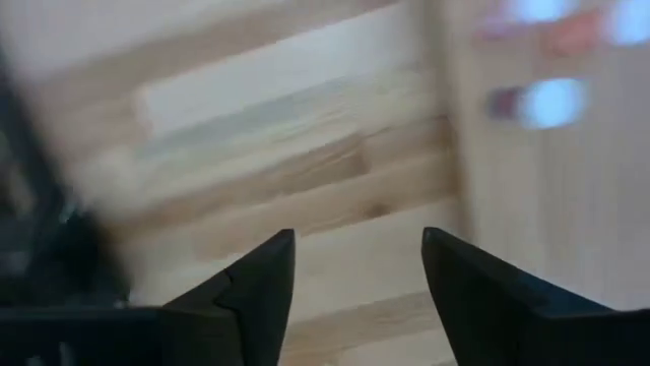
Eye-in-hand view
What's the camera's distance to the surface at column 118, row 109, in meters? 0.30 meters
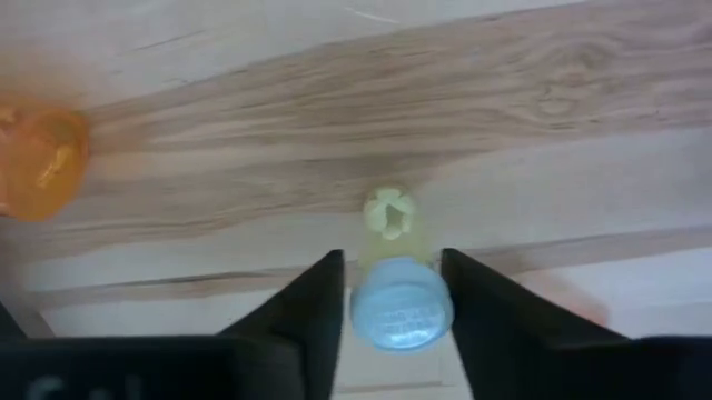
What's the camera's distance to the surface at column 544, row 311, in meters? 0.07 meters
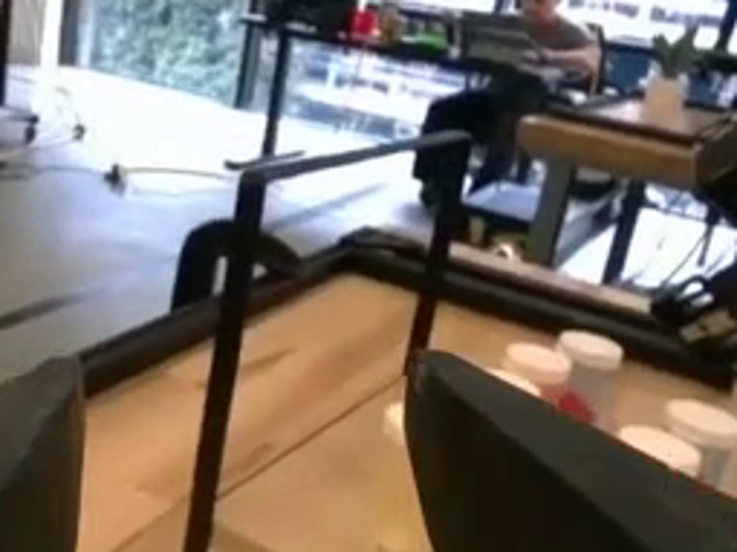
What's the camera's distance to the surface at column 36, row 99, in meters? 4.08 meters
